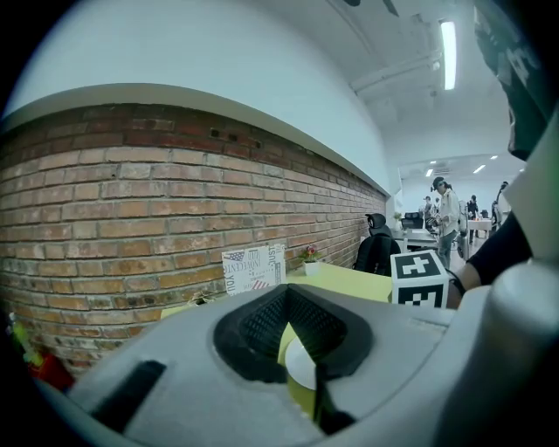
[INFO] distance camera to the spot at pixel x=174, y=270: 344 millimetres
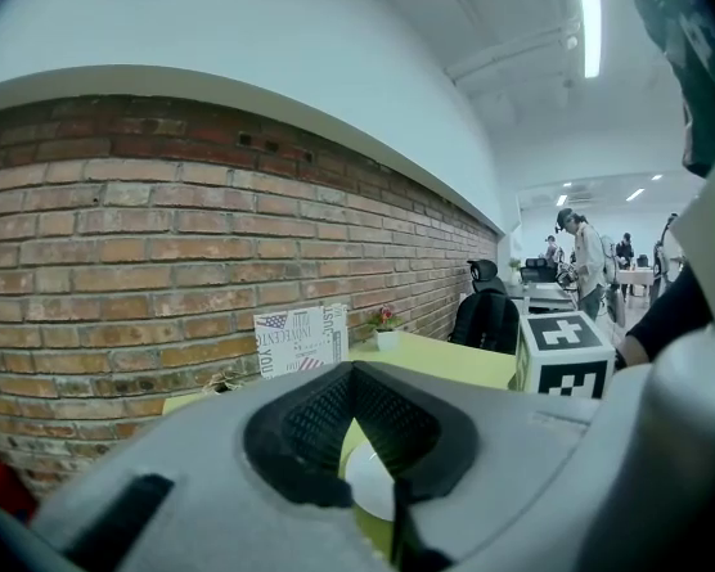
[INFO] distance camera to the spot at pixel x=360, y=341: 693 millimetres
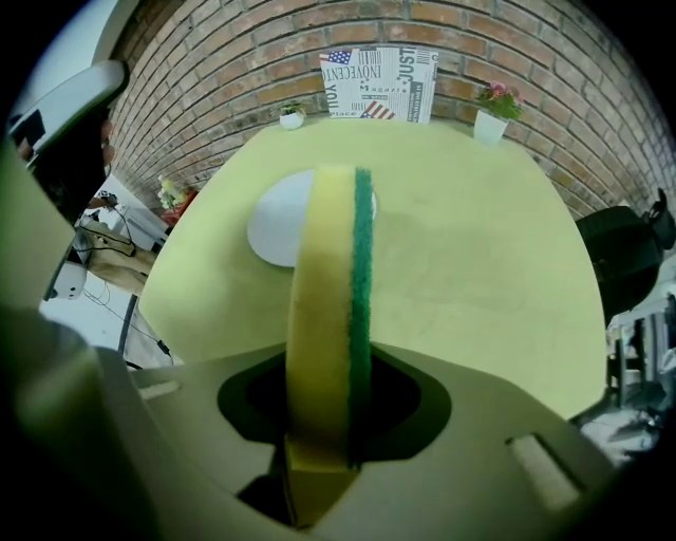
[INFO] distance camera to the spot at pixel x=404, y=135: 256 millimetres
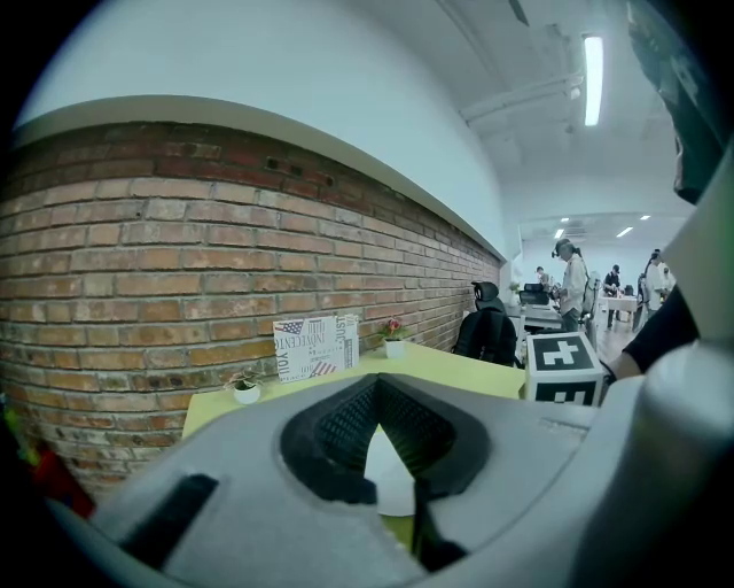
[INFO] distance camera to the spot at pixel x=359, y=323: 630 millimetres
